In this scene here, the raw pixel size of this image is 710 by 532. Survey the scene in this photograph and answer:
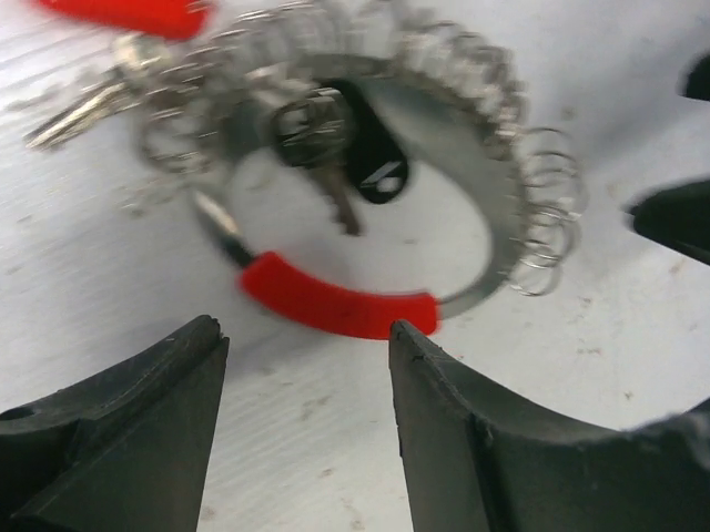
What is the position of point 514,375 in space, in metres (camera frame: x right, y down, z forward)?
(0.072, 0.050, 0.224)

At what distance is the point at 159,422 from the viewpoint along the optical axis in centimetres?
8.8

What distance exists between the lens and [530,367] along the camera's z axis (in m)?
0.226

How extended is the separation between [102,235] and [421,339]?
97mm

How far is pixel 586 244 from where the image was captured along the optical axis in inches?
8.54

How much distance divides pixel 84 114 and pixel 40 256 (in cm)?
4.3

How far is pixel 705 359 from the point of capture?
27.9cm

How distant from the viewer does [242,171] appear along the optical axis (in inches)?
5.88

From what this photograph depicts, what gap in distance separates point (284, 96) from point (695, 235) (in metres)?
0.123

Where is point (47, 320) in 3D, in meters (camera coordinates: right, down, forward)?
(-0.094, 0.017, 0.138)

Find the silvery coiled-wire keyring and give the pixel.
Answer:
[501, 166]

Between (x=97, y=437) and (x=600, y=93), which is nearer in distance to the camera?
(x=97, y=437)

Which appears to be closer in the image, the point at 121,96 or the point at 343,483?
the point at 121,96

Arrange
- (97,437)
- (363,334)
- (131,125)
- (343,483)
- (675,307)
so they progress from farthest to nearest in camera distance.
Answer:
(675,307) → (343,483) → (363,334) → (131,125) → (97,437)

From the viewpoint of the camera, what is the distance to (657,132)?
0.703ft

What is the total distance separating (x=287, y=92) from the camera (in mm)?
148

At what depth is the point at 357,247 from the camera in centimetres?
17.3

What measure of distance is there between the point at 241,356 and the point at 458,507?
0.110m
